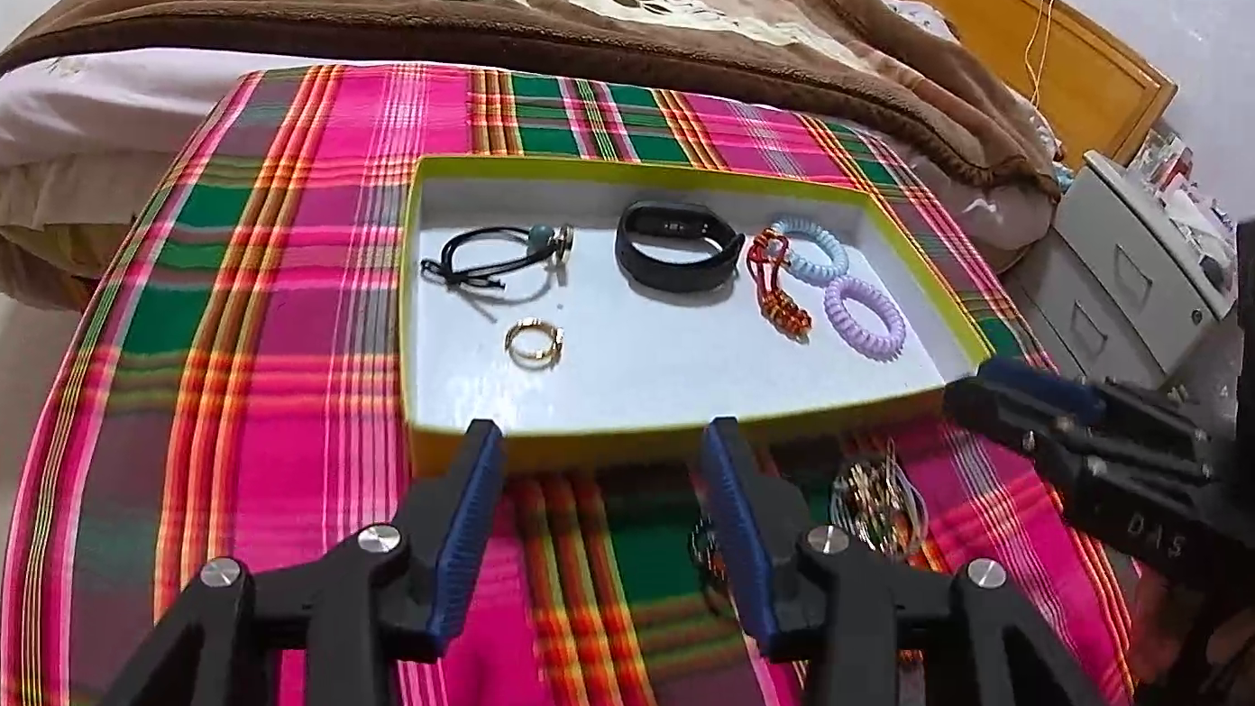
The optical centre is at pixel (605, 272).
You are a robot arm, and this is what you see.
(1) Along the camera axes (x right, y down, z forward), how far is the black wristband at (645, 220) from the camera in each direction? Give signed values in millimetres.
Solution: (24, -36, 287)
